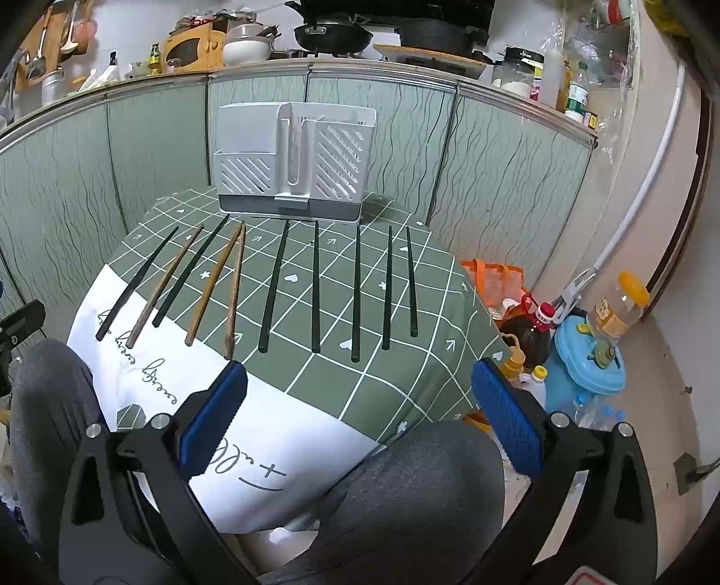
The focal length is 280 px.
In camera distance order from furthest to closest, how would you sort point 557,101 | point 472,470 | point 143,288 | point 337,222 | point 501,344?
point 557,101 > point 337,222 > point 501,344 > point 143,288 > point 472,470

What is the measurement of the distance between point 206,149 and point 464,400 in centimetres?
120.9

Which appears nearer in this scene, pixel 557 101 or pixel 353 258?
pixel 353 258

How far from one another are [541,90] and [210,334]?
100.4cm

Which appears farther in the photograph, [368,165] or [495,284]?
[495,284]

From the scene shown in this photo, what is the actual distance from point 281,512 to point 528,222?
90.2 cm

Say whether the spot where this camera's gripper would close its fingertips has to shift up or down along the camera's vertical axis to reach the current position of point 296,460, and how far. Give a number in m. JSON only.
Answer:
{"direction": "down", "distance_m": 0.093}

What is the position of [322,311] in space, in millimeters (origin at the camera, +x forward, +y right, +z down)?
(287, -37, 24)

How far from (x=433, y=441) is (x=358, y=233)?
1.004 ft

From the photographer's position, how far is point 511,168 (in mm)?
650

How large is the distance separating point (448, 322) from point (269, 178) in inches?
12.77

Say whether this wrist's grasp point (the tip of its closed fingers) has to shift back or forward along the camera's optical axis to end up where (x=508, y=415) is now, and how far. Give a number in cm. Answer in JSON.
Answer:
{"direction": "back", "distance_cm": 5.2}

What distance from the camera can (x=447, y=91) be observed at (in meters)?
0.59

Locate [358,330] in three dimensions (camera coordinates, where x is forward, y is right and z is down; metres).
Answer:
(0.272, 0.001, 0.042)

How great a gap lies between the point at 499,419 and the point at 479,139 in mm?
776

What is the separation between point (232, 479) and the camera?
5.81 inches

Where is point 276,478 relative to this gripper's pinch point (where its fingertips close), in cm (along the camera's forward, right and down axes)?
(3.2, -6.1, 10.3)

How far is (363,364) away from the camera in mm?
243

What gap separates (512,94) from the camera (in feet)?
1.73

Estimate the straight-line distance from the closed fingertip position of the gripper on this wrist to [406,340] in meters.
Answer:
0.15

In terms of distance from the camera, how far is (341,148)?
0.35 m

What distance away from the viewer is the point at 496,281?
740mm

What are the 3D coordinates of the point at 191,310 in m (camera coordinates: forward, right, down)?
(0.258, -0.179, 0.024)

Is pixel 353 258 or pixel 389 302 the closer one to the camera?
pixel 389 302

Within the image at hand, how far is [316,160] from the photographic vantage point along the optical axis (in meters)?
0.36

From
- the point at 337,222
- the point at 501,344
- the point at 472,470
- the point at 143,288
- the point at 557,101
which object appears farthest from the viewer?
the point at 557,101

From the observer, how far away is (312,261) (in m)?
0.35
